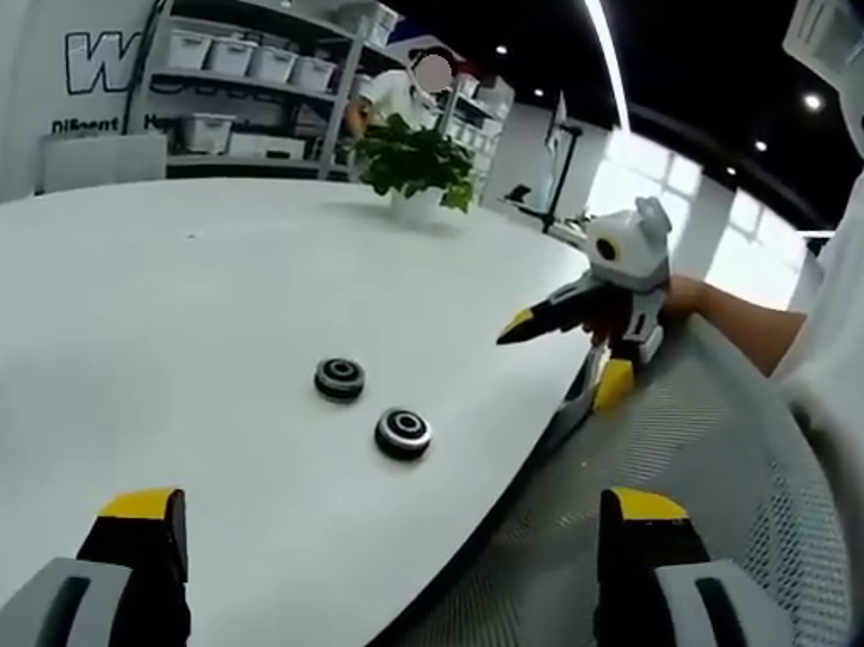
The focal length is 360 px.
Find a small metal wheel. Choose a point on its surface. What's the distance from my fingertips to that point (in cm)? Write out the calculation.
Where the fingertips would meet: pixel (416, 499), depth ≈ 11.6 cm
Small metal wheel: pixel (404, 435), depth ≈ 25.9 cm
Forward = object depth - fingertip depth = 25.9 - 11.6 = 14.3 cm
Right of the fingertips ≈ -0.5 cm
Down from the fingertips ≈ 1.9 cm
Total distance = √(forward² + right² + down²) = √(14.3² + (-0.5)² + 1.9²) = 14.4 cm
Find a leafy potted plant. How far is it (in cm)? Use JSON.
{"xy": [416, 163], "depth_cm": 89.5}
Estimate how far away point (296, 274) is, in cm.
49.3
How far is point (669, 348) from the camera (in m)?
0.29
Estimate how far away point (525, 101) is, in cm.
494.1
